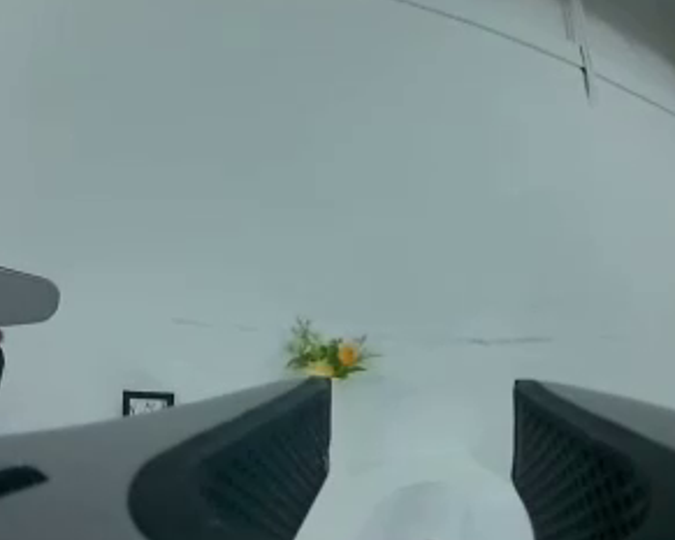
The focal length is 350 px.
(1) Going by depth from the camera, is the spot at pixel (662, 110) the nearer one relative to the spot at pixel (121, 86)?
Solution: no
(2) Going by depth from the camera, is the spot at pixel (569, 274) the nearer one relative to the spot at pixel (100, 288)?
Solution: no
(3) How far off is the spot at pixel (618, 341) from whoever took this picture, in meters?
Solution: 0.984 metres
